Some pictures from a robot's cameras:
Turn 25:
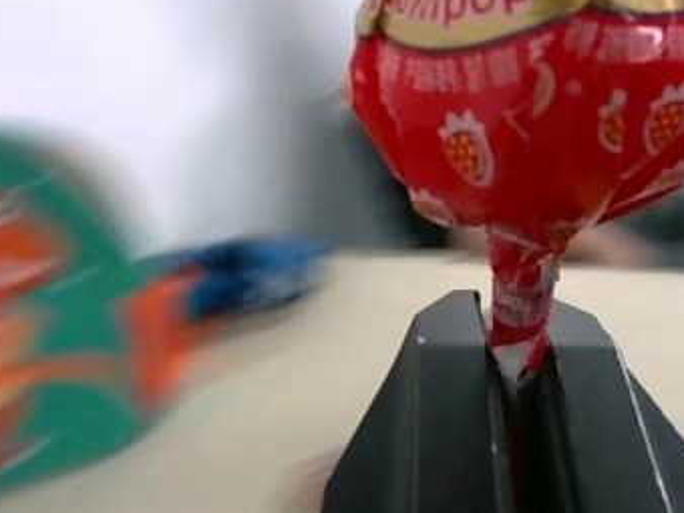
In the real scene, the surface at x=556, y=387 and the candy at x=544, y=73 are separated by 1 in, point to point.
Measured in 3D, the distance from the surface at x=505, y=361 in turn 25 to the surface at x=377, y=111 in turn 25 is 1 in.
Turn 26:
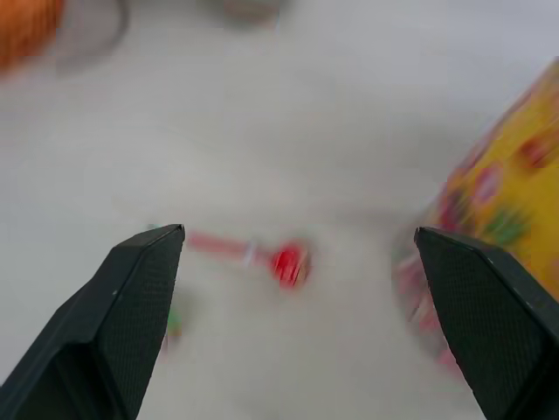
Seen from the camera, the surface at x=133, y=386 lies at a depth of 3 in.
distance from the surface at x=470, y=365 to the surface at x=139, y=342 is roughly 3 in
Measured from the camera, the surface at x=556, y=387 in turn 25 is 3 in away.
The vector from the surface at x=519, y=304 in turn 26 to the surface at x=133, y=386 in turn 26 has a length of 3 in.
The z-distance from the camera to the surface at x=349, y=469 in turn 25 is 3 in.
